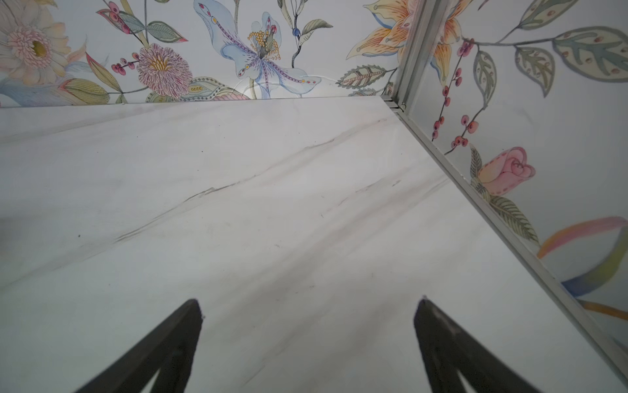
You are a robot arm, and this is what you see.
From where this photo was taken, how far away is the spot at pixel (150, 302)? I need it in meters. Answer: Roughly 0.166 m
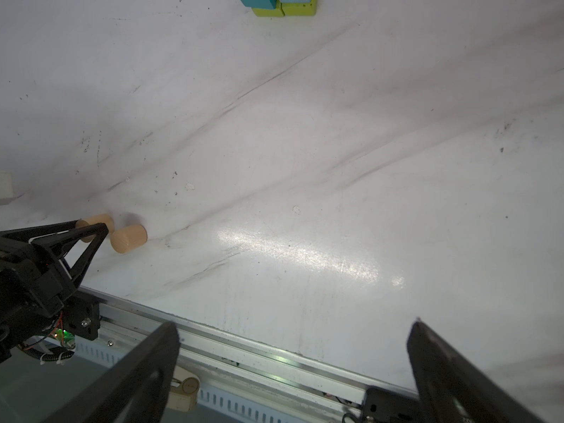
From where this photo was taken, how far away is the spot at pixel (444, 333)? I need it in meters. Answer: Roughly 0.252 m
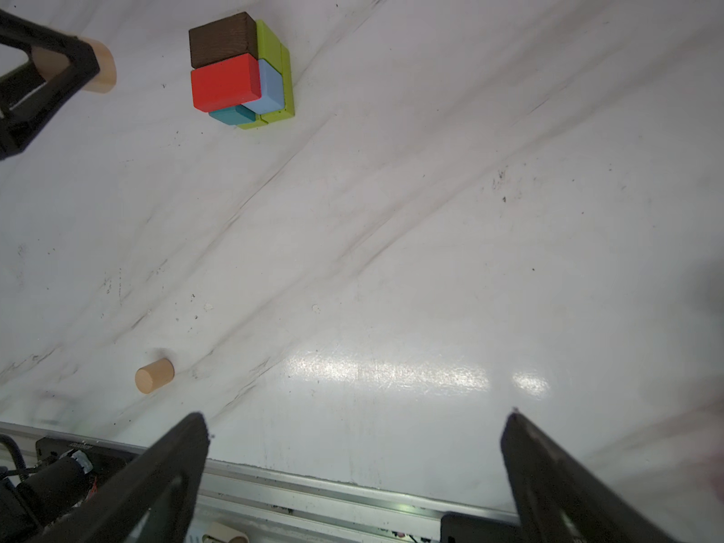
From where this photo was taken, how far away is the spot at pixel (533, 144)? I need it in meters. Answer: Roughly 0.243 m
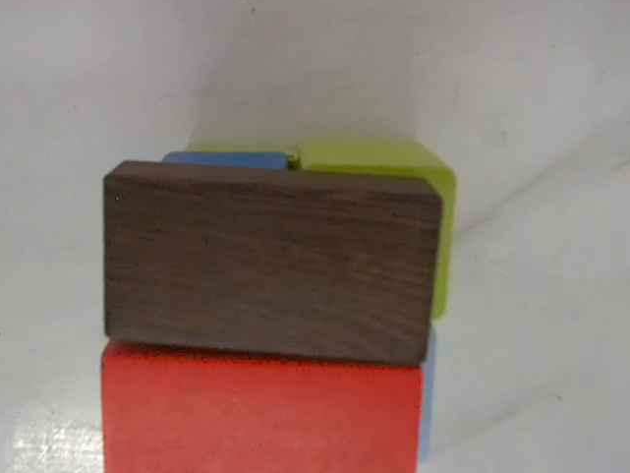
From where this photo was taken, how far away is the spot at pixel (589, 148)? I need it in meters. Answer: Roughly 0.175 m
